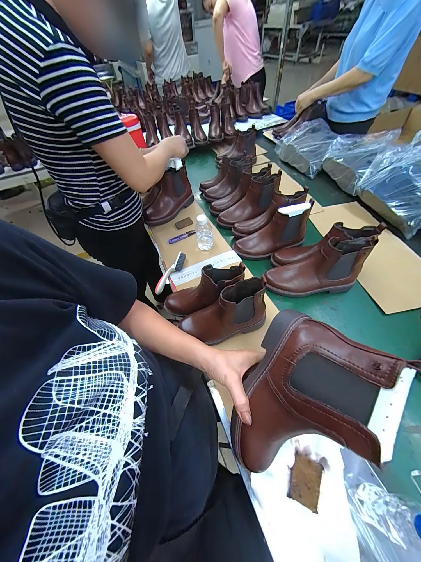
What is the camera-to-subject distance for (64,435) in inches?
6.45

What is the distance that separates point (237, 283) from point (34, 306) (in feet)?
1.206

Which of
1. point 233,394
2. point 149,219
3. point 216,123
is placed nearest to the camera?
point 233,394

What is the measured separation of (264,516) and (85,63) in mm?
919

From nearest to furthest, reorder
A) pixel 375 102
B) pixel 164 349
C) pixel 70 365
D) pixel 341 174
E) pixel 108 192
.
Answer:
1. pixel 70 365
2. pixel 164 349
3. pixel 108 192
4. pixel 341 174
5. pixel 375 102

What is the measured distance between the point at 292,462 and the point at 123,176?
31.00 inches

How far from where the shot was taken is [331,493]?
345 mm

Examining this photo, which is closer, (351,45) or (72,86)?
(72,86)

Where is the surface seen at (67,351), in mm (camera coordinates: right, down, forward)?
(-138, 68, 187)

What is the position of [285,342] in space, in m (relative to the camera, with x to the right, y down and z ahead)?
(0.109, 0.090, 0.284)

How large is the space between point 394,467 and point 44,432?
0.615m

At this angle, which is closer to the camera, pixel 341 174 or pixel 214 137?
pixel 341 174

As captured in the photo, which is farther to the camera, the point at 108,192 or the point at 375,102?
the point at 375,102

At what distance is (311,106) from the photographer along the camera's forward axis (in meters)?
1.114

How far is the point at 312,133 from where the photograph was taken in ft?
3.588

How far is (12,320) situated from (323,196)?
1.169 meters

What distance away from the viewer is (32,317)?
0.171 meters

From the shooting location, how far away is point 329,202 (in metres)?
0.930

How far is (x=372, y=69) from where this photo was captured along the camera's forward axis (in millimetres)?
910

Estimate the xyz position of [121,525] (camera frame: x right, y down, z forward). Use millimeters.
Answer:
(-75, 207, 165)

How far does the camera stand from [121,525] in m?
0.165

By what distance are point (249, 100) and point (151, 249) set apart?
4.440 ft

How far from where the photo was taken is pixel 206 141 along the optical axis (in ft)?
4.048
